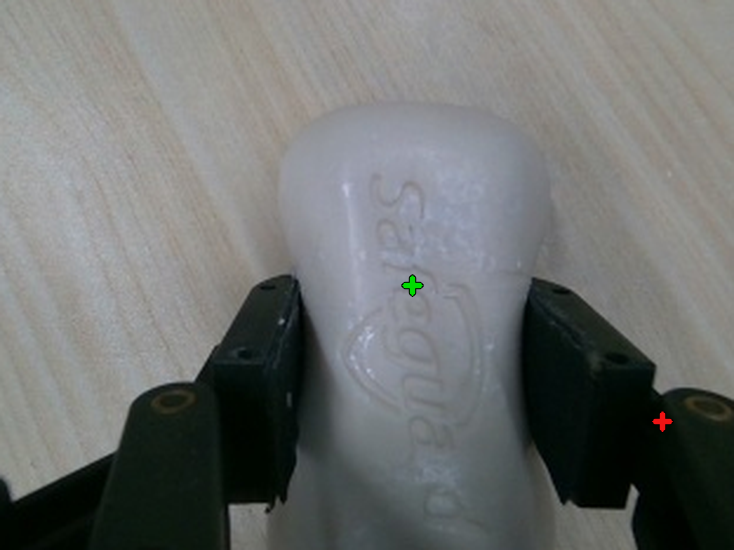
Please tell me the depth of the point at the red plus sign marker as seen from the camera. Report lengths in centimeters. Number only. 6.6
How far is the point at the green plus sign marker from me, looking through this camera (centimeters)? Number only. 7.5
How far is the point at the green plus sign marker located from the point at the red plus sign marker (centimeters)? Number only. 3.7
